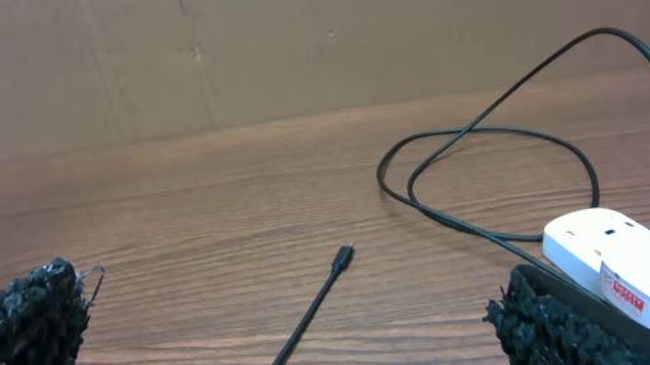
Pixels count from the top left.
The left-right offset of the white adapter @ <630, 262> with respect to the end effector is 19.1 centimetres to the right.
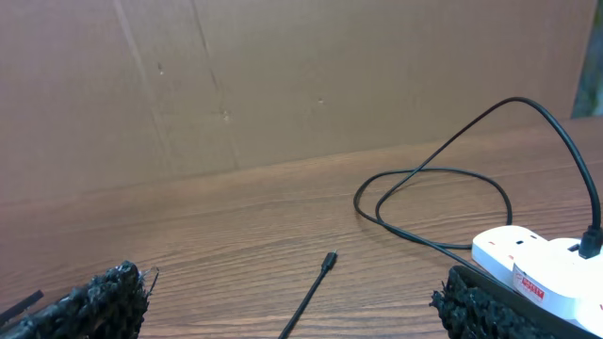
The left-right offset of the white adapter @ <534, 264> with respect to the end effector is 19.1 centimetres to the right.
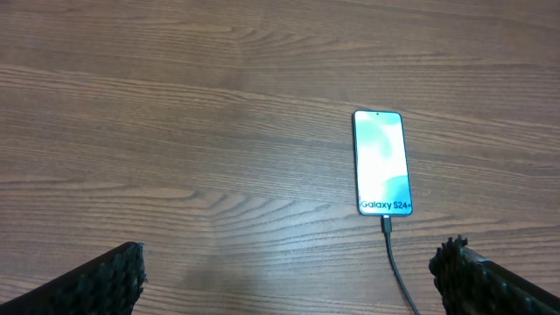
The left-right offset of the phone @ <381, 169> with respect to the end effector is 14.4 centimetres to the right.
